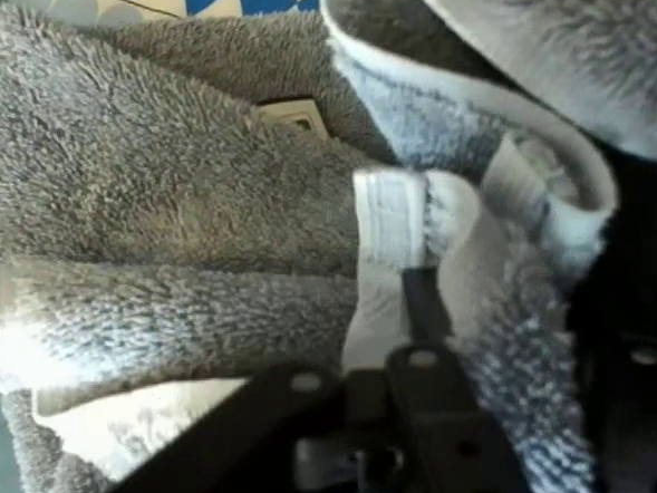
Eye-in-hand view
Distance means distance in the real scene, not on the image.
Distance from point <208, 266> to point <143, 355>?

4.7 centimetres

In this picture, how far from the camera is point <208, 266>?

23.1 centimetres

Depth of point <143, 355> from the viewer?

19.0 centimetres

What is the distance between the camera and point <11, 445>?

25.7 centimetres

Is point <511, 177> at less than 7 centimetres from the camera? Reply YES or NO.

NO

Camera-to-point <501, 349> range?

13.6 centimetres

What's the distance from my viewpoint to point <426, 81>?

15.7 centimetres

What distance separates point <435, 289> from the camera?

15.4 centimetres

